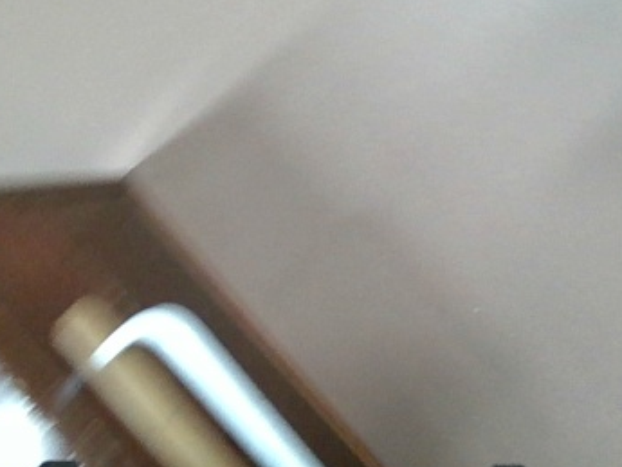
### What is the distance between the camera and the handle at (269, 448)?
Approximately 27.0 centimeters.

### The spot at (485, 40) is how far from the handle at (269, 448)?
Approximately 25.0 centimeters.

### How far from the camera would you say the spot at (482, 172) is?
Approximately 39.5 centimeters.

### Between the spot at (485, 40) and the spot at (31, 85), how much farther out is the latter?
Approximately 6.6 centimeters.

### Can you tell how far the spot at (130, 329) is from the camera?
Approximately 27.7 centimeters.

### For this image, determine the depth of the spot at (372, 145).
Approximately 40.8 centimeters.

### Depth estimate for the spot at (514, 392), please.
Approximately 40.6 centimeters.

